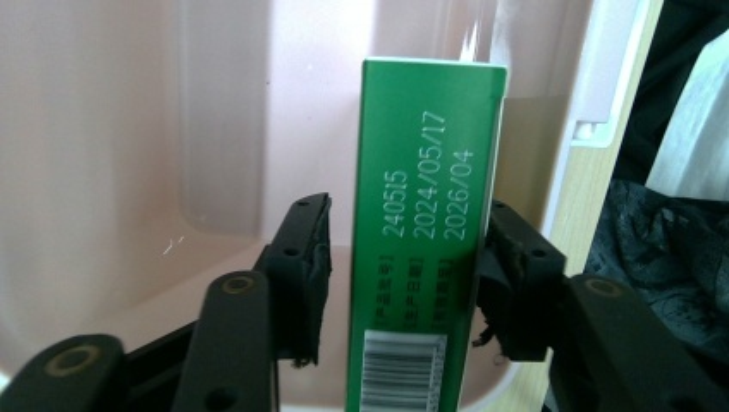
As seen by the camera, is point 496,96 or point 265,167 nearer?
point 496,96

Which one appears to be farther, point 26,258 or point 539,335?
point 26,258

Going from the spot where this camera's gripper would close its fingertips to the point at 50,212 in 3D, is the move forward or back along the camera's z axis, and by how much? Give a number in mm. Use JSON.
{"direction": "forward", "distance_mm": 20}

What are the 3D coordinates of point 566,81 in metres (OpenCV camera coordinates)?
(0.051, -0.031, 0.093)

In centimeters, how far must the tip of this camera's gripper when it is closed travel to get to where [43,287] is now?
12.3

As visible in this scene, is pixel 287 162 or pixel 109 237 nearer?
pixel 109 237

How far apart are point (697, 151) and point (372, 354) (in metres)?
0.303

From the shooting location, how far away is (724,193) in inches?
10.20

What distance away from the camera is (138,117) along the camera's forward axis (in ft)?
0.619

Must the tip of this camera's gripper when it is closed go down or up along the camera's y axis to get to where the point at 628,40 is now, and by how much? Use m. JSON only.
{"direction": "up", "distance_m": 0.048}

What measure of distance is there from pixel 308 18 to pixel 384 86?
0.519 ft

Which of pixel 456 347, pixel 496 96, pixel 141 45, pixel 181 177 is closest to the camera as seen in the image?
pixel 496 96

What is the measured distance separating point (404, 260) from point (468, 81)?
42mm

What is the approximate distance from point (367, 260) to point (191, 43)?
17.6 cm

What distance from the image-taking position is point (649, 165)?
0.281 m

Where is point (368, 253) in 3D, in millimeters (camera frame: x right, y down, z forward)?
(1, 11, 87)

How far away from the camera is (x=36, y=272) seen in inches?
4.97

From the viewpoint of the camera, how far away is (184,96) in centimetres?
20.5

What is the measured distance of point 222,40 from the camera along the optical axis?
199mm

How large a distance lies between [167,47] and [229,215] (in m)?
0.097

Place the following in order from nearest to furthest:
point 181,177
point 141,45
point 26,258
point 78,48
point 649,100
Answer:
1. point 26,258
2. point 78,48
3. point 141,45
4. point 181,177
5. point 649,100

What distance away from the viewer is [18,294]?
118 millimetres

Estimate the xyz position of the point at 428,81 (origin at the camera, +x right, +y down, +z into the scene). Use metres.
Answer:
(0.011, -0.022, 0.064)

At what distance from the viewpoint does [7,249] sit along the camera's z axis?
0.115 m

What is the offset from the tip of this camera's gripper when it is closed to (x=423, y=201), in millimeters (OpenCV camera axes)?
(4, -8, -30)

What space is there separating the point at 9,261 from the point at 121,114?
0.280 feet

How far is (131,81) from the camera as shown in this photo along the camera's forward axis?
181 millimetres
